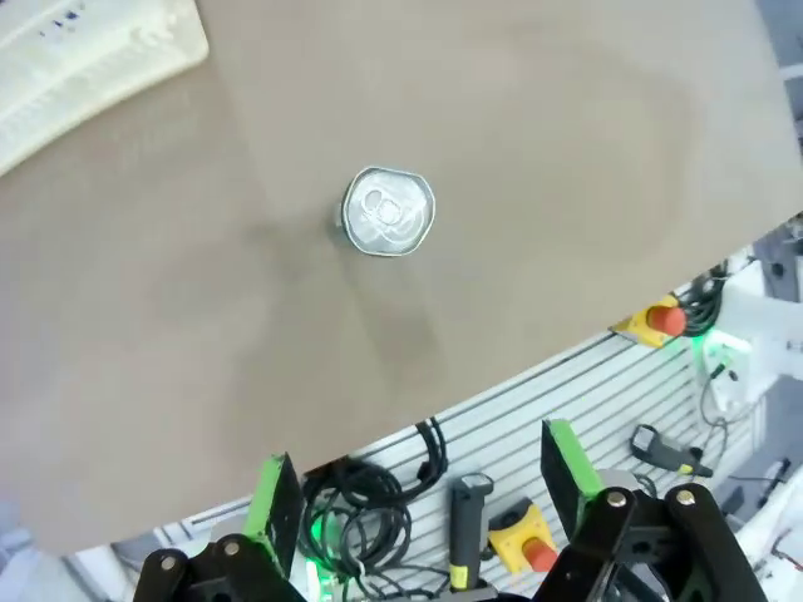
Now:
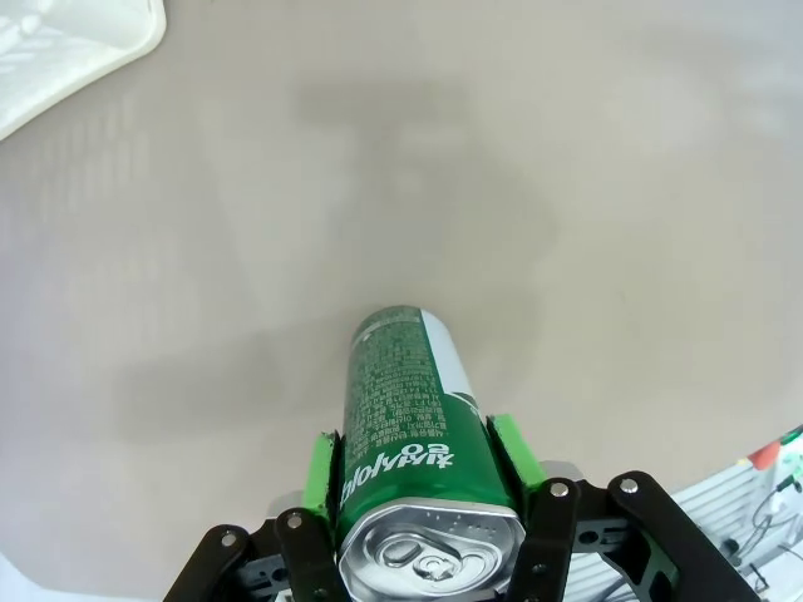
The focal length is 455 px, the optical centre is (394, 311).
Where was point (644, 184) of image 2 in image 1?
[474, 108]
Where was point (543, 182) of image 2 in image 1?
[410, 113]
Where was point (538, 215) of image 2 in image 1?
[411, 131]
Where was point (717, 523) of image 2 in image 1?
[665, 418]
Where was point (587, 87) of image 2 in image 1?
[426, 61]
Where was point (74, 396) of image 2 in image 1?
[128, 283]
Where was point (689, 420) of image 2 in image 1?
[567, 268]
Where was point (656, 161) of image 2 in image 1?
[479, 94]
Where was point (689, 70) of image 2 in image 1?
[492, 41]
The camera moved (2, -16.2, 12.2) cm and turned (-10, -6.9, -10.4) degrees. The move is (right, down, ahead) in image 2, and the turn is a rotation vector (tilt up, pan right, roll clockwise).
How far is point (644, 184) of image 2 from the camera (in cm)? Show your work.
In image 1: (474, 108)
Lens distortion: too large to triangulate
Estimated depth ≈ 21.8 cm
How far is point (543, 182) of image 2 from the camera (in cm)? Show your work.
In image 1: (410, 113)
Lens distortion: too large to triangulate
Estimated depth ≈ 21.0 cm
